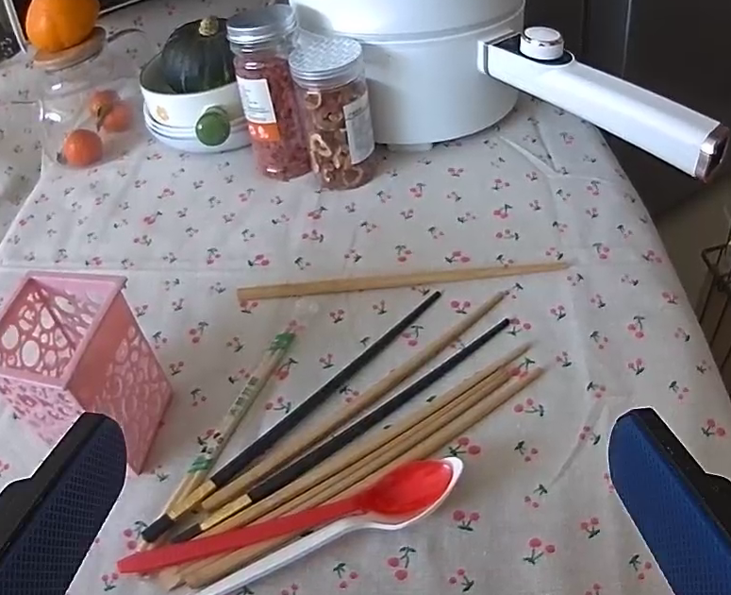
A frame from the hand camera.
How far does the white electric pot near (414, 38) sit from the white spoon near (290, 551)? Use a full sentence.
The real-world distance between the white spoon near (290, 551) and the white electric pot near (414, 38) is approximately 0.372 m.

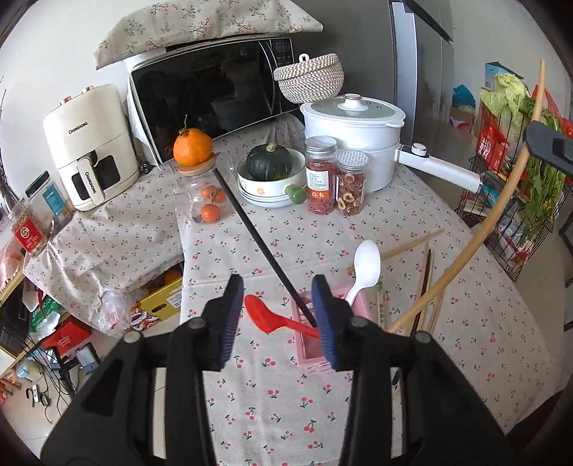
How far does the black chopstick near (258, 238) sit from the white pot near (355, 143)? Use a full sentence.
The real-world distance between the white pot near (355, 143) and the black chopstick near (258, 238) is approximately 0.302 m.

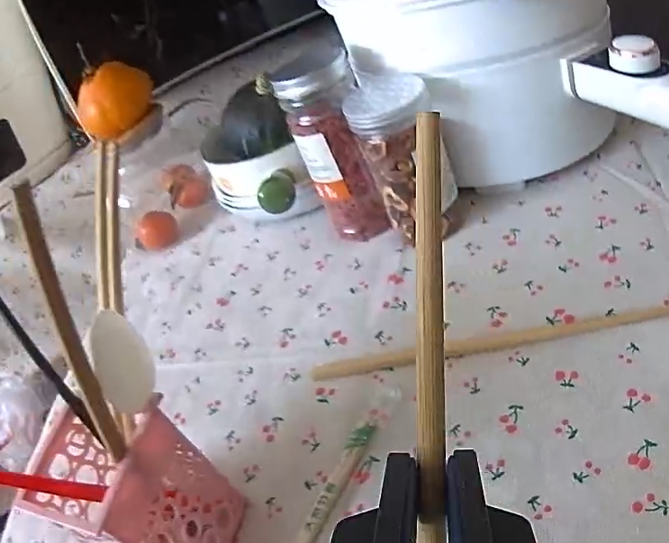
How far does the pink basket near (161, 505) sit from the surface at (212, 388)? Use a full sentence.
The real-world distance between the surface at (212, 388) and the pink basket near (161, 505) is approximately 0.144 m.

